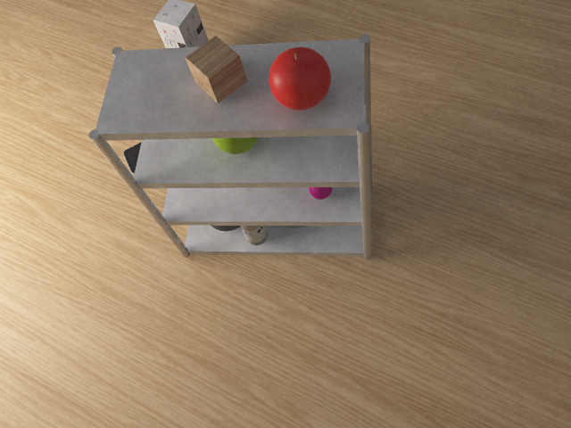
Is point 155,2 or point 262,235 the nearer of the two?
point 262,235

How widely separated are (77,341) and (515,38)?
3.940 feet

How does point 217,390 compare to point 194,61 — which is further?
point 217,390

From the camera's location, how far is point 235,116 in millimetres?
786

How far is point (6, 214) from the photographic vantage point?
4.318ft

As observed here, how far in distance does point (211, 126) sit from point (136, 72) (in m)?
0.17

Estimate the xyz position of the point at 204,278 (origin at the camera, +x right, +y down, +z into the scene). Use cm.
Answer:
(-16.8, 13.5, 116.9)

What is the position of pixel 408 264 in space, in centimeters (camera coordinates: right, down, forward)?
(24.5, 10.1, 111.9)

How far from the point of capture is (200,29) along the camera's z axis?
4.266 feet

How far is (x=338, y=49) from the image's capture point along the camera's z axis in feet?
2.67

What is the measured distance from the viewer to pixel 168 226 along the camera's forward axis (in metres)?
1.07

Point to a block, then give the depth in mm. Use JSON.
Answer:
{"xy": [217, 69], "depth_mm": 757}

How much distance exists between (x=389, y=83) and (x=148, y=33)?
0.67 m

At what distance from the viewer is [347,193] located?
1029 mm

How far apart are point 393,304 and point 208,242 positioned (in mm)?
401

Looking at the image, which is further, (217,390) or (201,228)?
(201,228)

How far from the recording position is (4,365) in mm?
1145

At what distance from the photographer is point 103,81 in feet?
4.81
